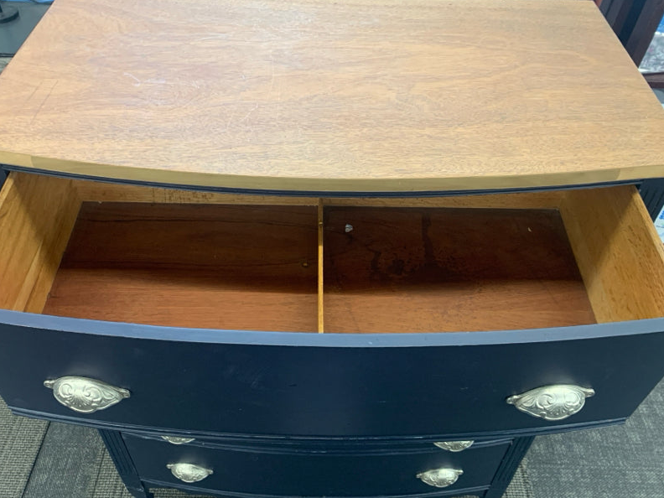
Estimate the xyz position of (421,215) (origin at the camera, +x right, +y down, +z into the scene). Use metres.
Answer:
(0.14, -0.05, 0.93)

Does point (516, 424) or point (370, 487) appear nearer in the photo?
point (516, 424)

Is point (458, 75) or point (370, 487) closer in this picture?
point (458, 75)

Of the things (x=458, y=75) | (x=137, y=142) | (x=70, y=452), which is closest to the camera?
(x=137, y=142)

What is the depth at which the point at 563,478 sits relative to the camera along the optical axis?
1.08 metres

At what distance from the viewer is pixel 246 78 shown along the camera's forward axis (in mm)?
681

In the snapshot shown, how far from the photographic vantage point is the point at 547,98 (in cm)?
68

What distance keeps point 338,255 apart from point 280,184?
298 mm

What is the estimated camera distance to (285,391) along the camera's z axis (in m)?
0.57

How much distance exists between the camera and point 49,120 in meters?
0.61

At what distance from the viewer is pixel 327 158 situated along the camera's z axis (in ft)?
1.94

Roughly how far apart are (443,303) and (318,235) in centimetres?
20

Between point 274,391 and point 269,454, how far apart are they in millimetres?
239

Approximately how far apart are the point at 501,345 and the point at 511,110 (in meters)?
0.28

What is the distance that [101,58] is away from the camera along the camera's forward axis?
69cm

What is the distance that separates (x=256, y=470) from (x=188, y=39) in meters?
0.58

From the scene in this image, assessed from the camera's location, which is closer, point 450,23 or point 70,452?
point 450,23

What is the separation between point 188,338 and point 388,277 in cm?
40

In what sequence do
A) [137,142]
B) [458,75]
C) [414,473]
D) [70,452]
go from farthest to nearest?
[70,452]
[414,473]
[458,75]
[137,142]

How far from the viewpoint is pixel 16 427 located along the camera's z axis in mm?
1104

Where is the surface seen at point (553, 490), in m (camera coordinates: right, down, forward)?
(0.40, 0.43, 1.07)

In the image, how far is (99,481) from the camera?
1.04 metres

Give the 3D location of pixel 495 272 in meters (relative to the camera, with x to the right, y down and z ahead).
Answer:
(0.23, 0.03, 0.86)
